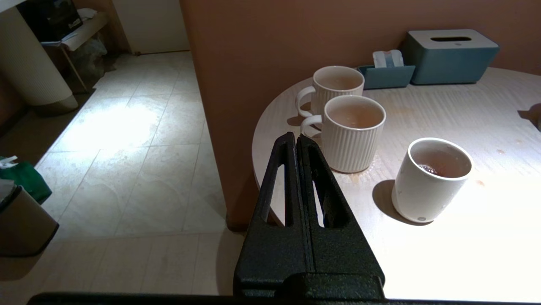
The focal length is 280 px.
- Width across the grey-blue tissue box at <451, 54>, please.
- 134 millimetres.
- Can you estimate how far the cup at <352, 120> is from the grey-blue tissue box at <451, 54>?
- 339 millimetres.
- Checking: how far is the grey-blue tissue box at <451, 54> from my camera right now?
- 610 millimetres.
